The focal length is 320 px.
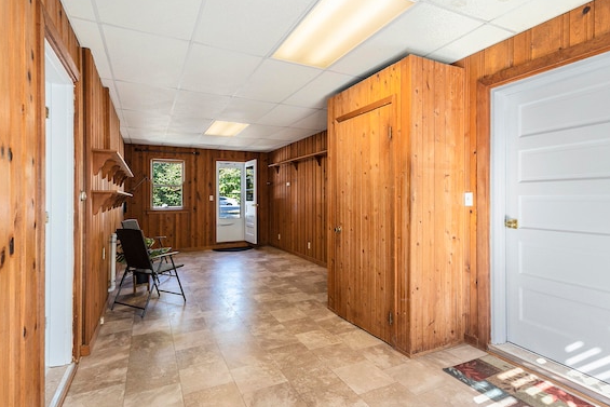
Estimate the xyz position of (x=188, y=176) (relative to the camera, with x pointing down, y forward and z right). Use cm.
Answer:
(-66, 777, -281)

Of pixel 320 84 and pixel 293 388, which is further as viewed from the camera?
pixel 320 84

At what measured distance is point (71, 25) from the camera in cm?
228

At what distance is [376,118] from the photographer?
2934mm

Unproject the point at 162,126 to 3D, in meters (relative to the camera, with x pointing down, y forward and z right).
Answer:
(-1.31, 5.47, -2.41)

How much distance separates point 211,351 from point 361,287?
1483mm

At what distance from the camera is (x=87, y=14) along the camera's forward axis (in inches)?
84.5

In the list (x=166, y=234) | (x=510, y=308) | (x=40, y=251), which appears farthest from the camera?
(x=166, y=234)

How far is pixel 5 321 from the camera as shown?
1212mm

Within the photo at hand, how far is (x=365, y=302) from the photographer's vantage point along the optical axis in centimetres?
310

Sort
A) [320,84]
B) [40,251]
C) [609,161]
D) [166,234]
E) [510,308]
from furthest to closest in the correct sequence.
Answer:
1. [166,234]
2. [320,84]
3. [510,308]
4. [609,161]
5. [40,251]

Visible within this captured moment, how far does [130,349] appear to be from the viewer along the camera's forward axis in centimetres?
278

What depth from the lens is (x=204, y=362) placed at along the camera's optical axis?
2.55 meters

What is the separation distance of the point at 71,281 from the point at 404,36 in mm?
3091

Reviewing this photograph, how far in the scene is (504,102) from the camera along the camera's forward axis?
259 centimetres

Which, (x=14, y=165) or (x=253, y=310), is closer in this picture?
(x=14, y=165)

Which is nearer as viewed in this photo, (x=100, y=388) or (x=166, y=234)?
(x=100, y=388)

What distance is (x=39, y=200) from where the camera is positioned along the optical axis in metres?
1.60

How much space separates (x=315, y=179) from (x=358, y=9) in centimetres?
425

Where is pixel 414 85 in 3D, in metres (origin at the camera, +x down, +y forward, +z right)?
(-0.97, 2.57, 0.90)

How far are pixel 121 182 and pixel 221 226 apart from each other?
319cm

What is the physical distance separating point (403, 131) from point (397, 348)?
183 cm

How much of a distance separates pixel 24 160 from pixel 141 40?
60.6 inches
